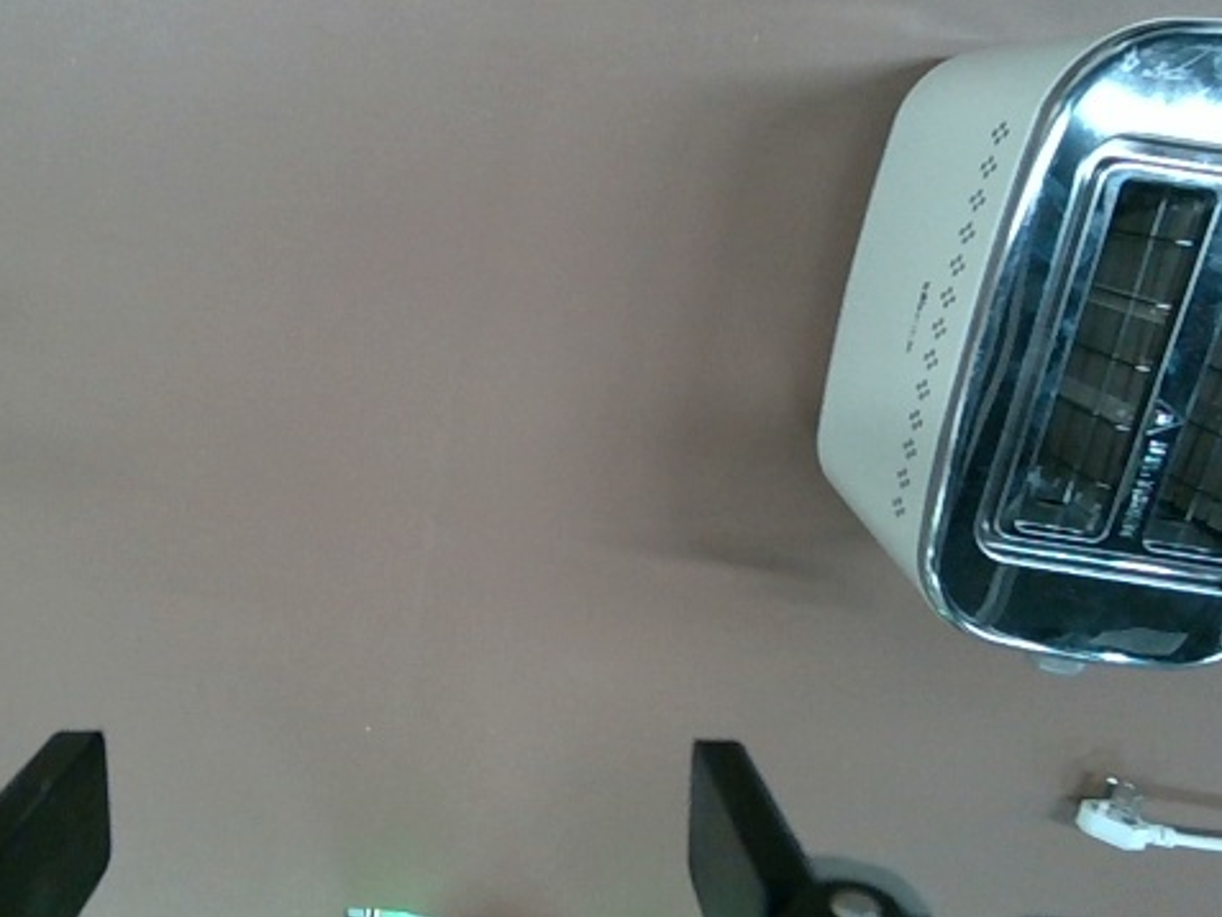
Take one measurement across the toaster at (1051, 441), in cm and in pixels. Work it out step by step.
Actual size ≈ 24.8 cm
Edges: (1051, 47), (1051, 664)
Apparent size = 664 - 47 = 617 px
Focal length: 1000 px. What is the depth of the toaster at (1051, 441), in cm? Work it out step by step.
Distance = focal length · actual size / apparent size = 1000 · 24.8 / 617 = 40.2 cm
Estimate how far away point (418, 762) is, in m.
0.646
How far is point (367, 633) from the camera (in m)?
0.623
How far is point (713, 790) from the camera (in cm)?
13.2
